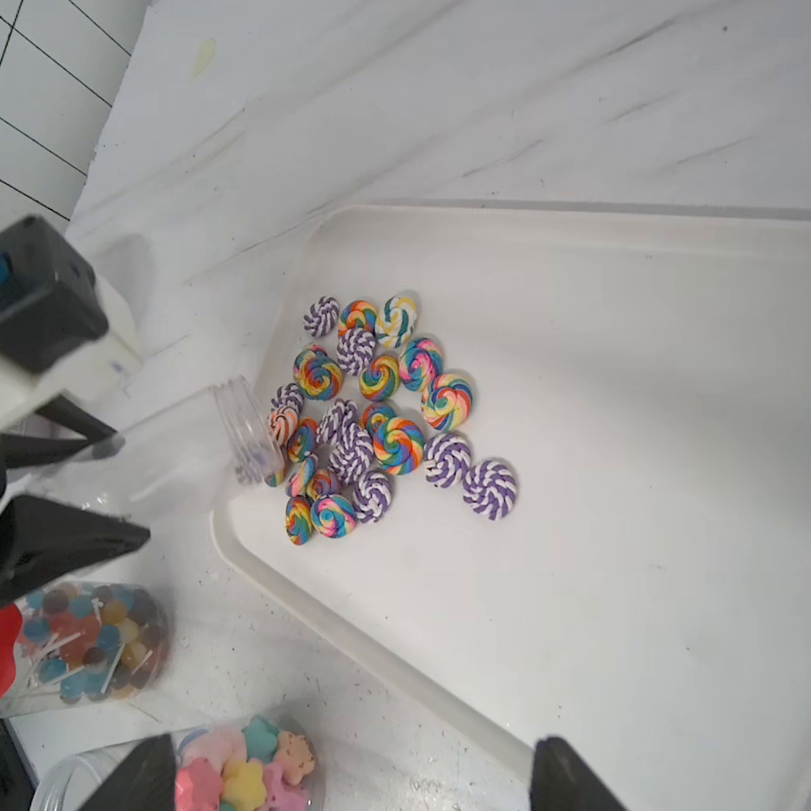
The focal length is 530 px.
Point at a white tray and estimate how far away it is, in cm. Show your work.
Pixel: (723, 375)
Edge pixels: (469, 738), (680, 217)
Size in pixels = √((680 − 469)² + (738 − 217)²) = 562 px
Physical size ≈ 22.9 cm
Distance from the camera = focal length × physical size / size in pixels = 530 × 22.9 / 562 = 21.6 cm
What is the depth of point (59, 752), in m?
0.42
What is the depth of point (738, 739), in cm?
18.4
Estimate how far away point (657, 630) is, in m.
0.20
